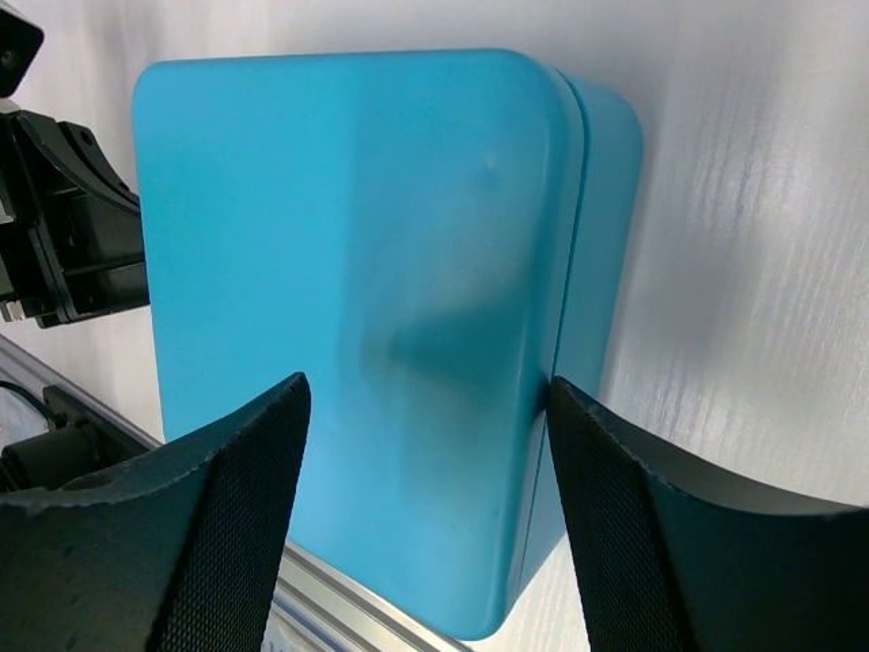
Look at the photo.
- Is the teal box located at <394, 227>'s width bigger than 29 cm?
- no
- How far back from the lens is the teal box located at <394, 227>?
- 14.9 cm
